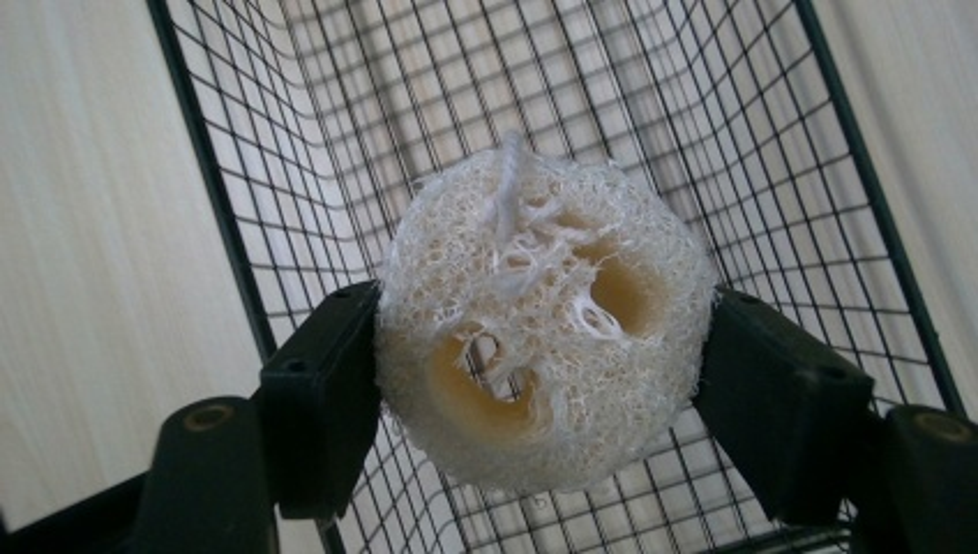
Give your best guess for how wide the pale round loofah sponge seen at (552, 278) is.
6 cm.

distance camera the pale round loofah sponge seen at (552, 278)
8 cm.

